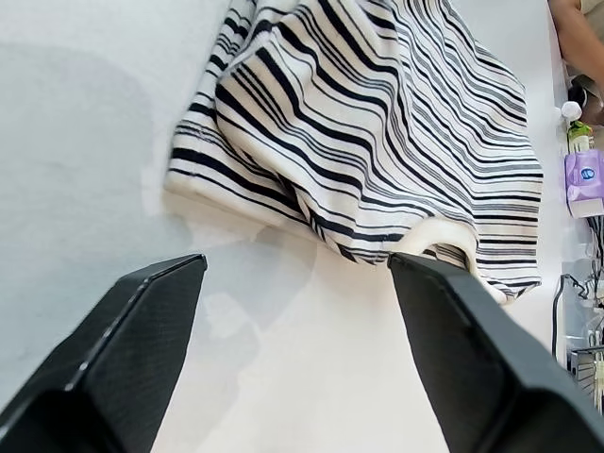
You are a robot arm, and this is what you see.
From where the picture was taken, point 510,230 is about 249 millimetres away.
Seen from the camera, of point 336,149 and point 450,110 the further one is point 450,110.
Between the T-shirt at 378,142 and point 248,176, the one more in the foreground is point 248,176.
